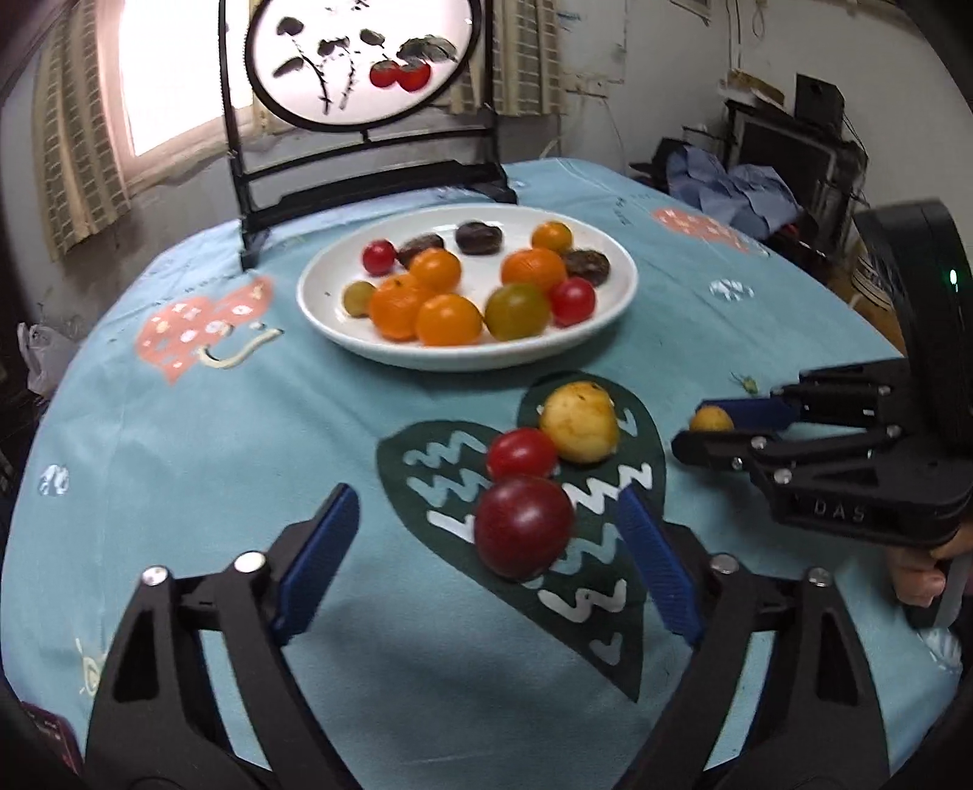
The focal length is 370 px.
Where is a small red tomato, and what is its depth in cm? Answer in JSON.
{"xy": [522, 453], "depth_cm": 15.6}
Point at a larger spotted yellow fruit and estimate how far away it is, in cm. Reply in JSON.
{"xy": [579, 421], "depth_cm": 15.9}
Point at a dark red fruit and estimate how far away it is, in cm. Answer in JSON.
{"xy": [523, 526], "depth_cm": 11.9}
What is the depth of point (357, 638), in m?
0.114
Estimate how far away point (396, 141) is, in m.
0.401
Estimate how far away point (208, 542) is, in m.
0.134
